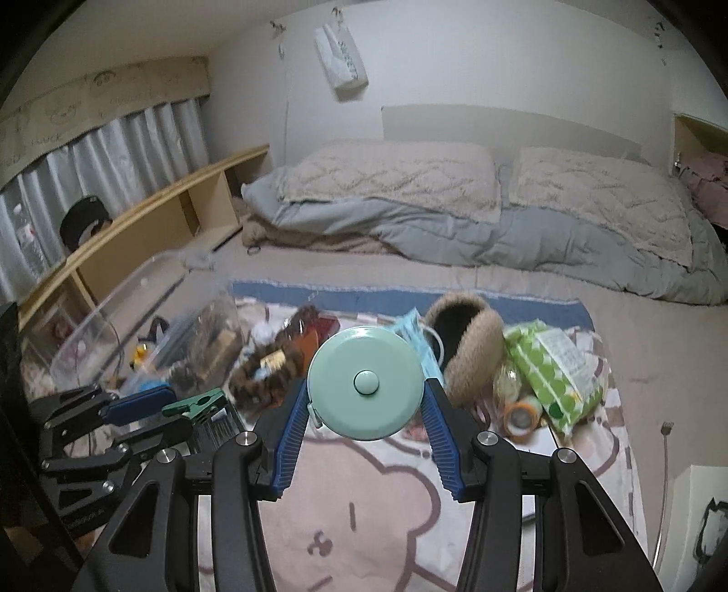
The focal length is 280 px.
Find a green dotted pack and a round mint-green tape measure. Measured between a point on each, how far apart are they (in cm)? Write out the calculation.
Green dotted pack: pixel (555, 374), depth ≈ 30.8 cm
Round mint-green tape measure: pixel (360, 360), depth ≈ 11.6 cm
Offset in the image plane ≈ 26.3 cm
Depth offset = 30.8 - 11.6 = 19.2 cm
Distance = √(offset in the image plane² + depth offset²) = √(26.3² + 19.2²) = 32.6 cm
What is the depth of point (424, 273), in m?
0.70
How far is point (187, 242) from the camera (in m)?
1.04
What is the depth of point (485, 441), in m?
0.07
